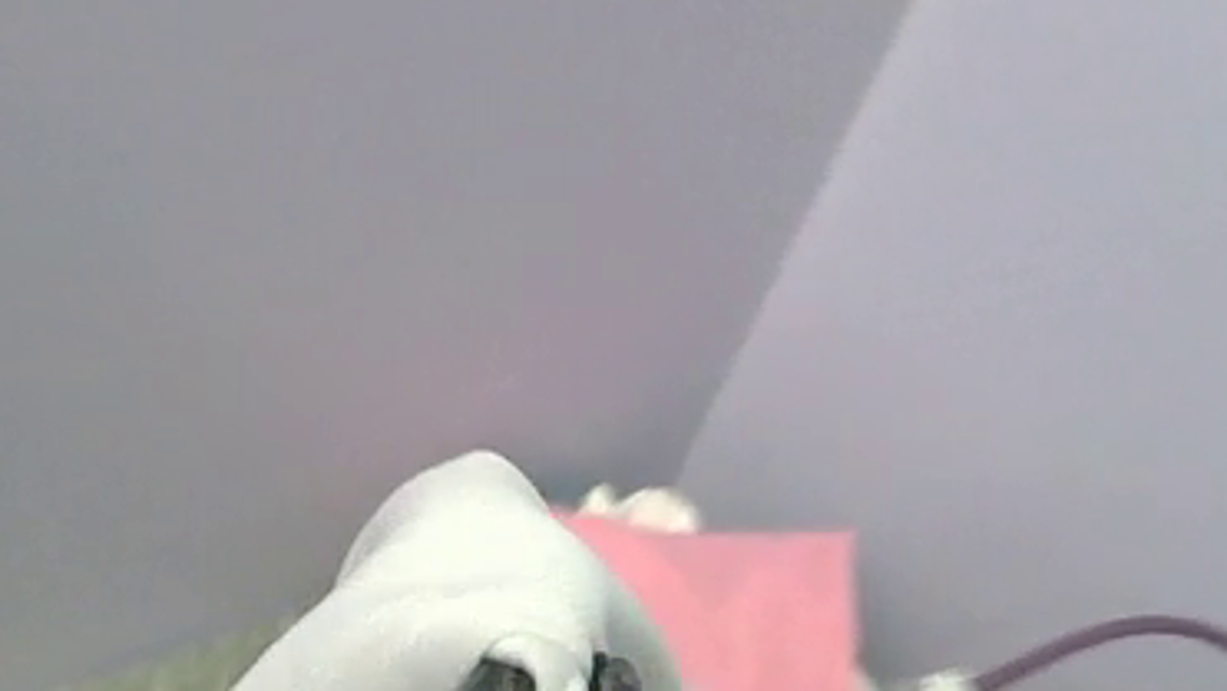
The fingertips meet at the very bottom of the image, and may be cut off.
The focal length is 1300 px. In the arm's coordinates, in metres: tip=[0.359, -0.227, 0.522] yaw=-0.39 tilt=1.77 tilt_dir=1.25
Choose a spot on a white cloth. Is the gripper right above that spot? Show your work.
White cloth: at (464, 570)
Where the gripper would land: (572, 681)
Offset right in the image ≈ -0.014 m
Offset up in the image ≈ 0.014 m
Image right, in the arm's axes = (cos(yaw), sin(yaw)) = (cos(-0.39), sin(-0.39)) = (0.925, -0.380)
Image up, in the arm's axes = (-sin(yaw), cos(yaw)) = (0.380, 0.925)
Move = offset right · image right + offset up · image up = -0.014 · (0.925, -0.380) + 0.014 · (0.380, 0.925) = (-0.008, 0.018) m
Goal = tip + move = (0.359, -0.227) + (-0.008, 0.018) = (0.351, -0.209) m
Distance to move = √((-0.008)² + 0.018²) = 0.01970 m
Lined up (within 0.02 m)? 0.01970 < 0.02, so yes
